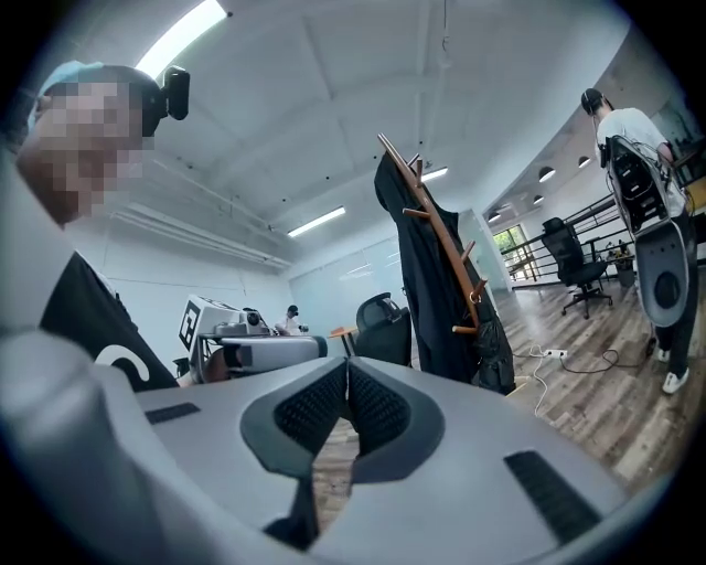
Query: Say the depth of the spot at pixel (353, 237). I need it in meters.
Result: The spot at pixel (353, 237) is at a depth of 4.197 m.
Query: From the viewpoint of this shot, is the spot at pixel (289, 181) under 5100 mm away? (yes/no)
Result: Yes.
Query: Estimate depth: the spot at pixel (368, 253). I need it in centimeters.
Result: In this image, the depth of the spot at pixel (368, 253) is roughly 405.3 cm.
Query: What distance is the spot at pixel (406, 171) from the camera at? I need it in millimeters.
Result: The spot at pixel (406, 171) lies at roughly 512 mm from the camera.
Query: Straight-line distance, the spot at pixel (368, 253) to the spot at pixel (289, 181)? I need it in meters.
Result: The straight-line distance between the spot at pixel (368, 253) and the spot at pixel (289, 181) is 2.380 m.
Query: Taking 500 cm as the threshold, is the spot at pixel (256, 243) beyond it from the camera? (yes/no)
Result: No.
